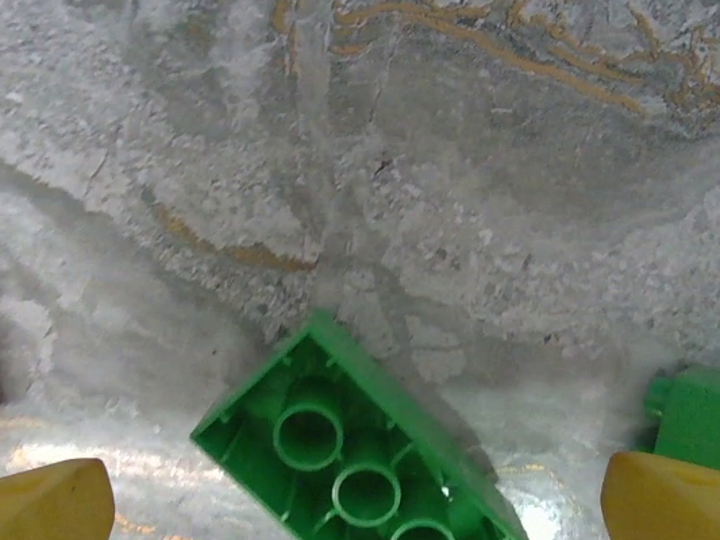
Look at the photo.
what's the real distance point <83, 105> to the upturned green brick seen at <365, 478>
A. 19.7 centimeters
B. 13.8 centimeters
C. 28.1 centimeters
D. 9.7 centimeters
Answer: D. 9.7 centimeters
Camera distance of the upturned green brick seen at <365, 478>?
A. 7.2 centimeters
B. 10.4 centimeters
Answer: B. 10.4 centimeters
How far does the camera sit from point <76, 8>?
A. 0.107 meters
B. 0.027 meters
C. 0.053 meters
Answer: A. 0.107 meters
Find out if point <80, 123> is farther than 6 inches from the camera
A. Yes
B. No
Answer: B. No
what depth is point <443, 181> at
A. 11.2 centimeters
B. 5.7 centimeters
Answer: A. 11.2 centimeters
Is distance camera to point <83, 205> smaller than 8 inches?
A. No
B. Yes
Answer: B. Yes
